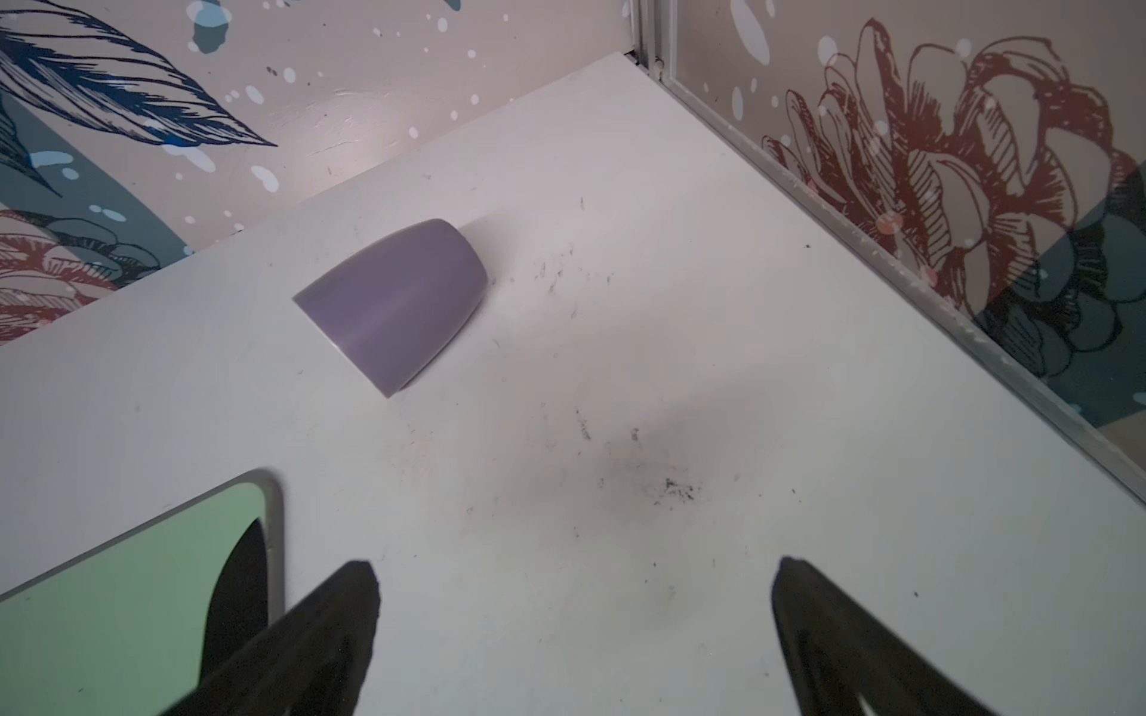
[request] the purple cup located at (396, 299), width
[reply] Around 10.8 centimetres
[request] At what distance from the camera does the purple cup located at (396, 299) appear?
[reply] Around 25.4 centimetres
